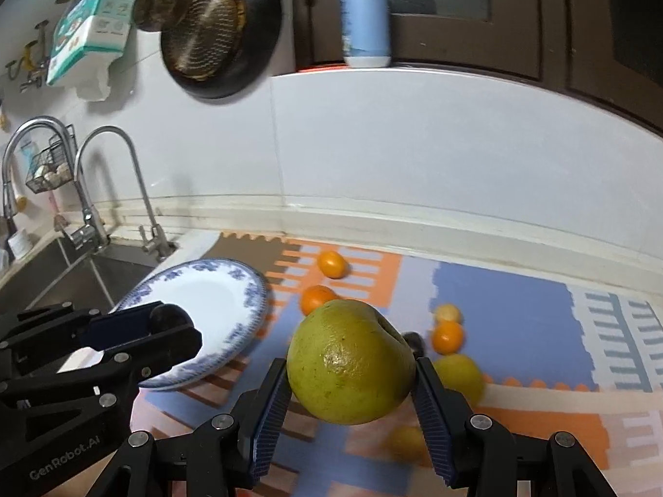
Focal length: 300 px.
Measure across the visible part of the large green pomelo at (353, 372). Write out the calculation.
Physical size ≈ 4.7 cm
Opposite edges: (302, 321), (392, 411)
Apparent size = √((392 − 302)² + (411 − 321)²) = 127 px
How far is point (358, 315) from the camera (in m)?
0.106
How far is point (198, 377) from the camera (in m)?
0.235
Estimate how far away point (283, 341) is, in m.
0.289
